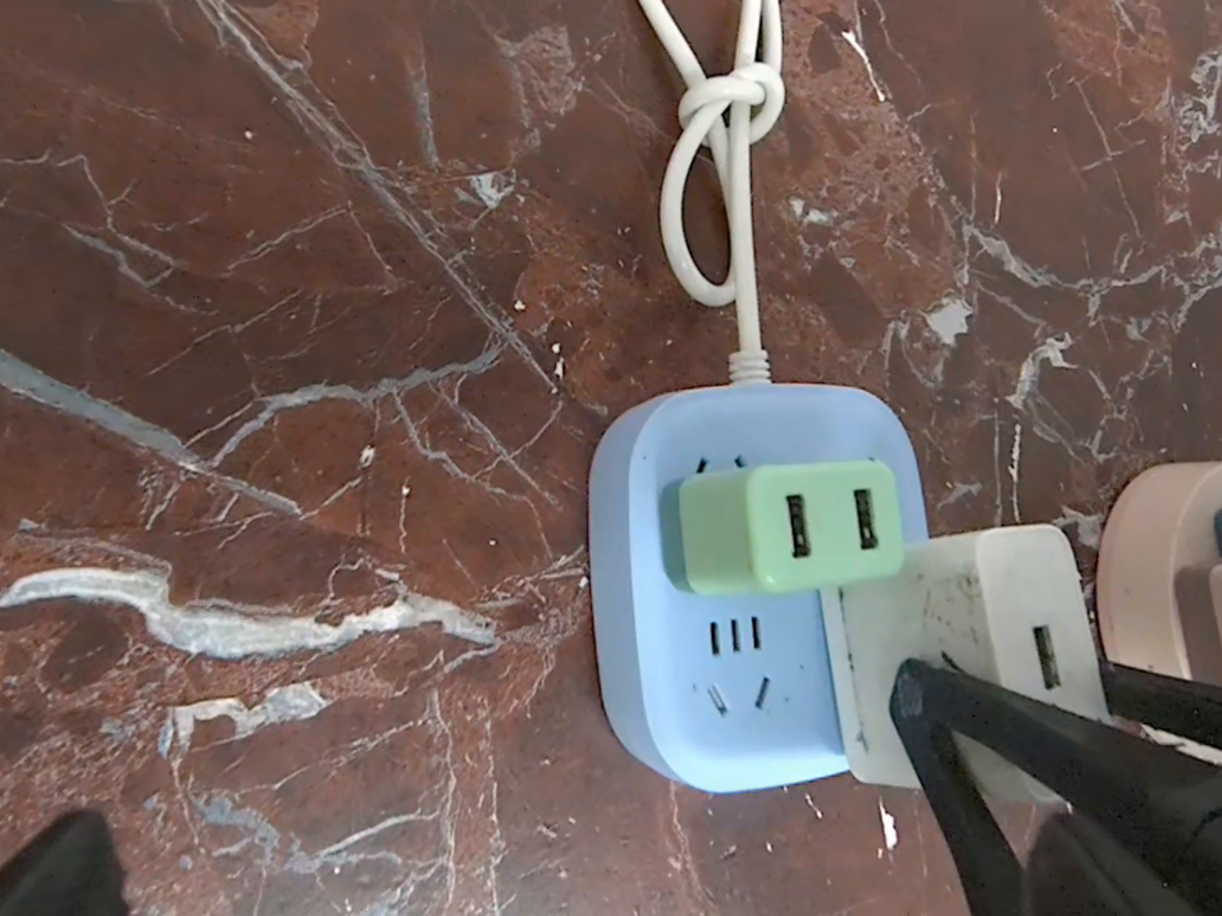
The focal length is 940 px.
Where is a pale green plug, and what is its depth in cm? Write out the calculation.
Pixel: (780, 526)
Opposite edges: (680, 538), (900, 517)
Size in pixels = √((900 - 680)² + (538 - 517)²) = 221 px
Physical size ≈ 5.1 cm
Depth = focal length · physical size / size in pixels = 940 · 5.1 / 221 = 21.7 cm
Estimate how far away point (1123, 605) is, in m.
0.329
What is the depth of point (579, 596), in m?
0.261
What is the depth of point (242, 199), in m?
0.242
